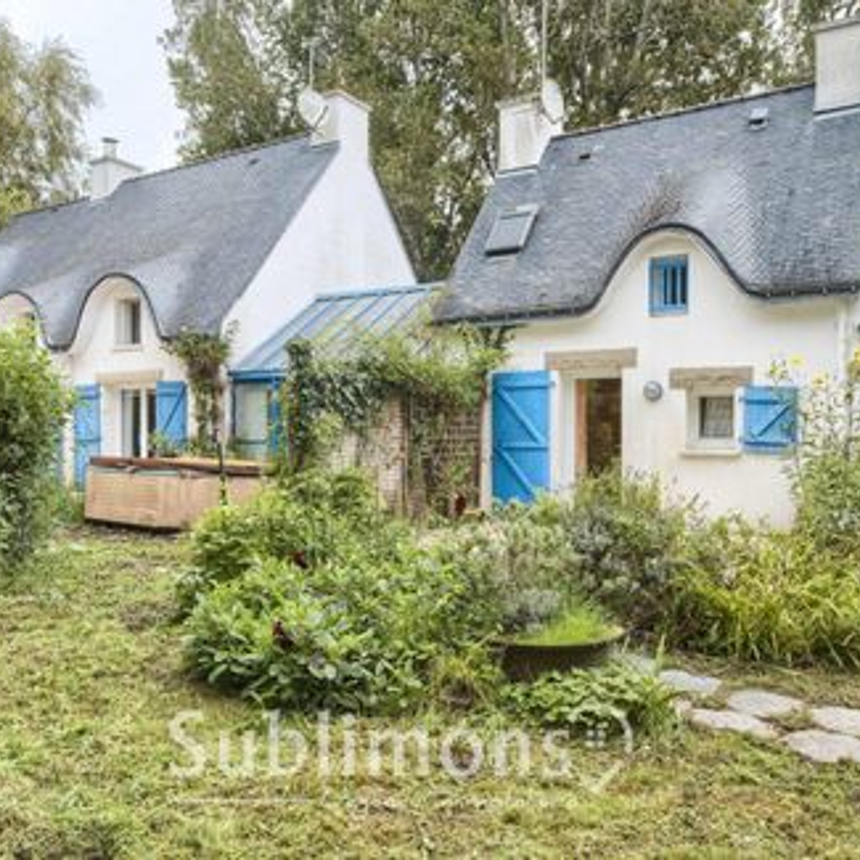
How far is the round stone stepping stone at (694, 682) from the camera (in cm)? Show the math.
Edge pixels: (658, 676), (720, 689)
True size ≈ 32.9 cm
Apparent size = sqrt((720 - 658)^2 + (689 - 676)^2) = 63 px
Focal length ≈ 830 px
Depth = focal length * true size / apparent size = 830 * 32.9 / 63 = 433.4 cm
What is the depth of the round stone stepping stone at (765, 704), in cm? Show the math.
Edge pixels: (730, 694), (799, 711)
True size ≈ 34.5 cm
Apparent size = sqrt((799 - 730)^2 + (711 - 694)^2) = 71 px
Depth = focal length * true size / apparent size = 830 * 34.5 / 71 = 403.3 cm
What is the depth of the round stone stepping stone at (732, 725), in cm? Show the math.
Edge pixels: (687, 714), (776, 730)
True size ≈ 41.2 cm
Apparent size = sqrt((776 - 687)^2 + (730 - 714)^2) = 90 px
Depth = focal length * true size / apparent size = 830 * 41.2 / 90 = 380.0 cm
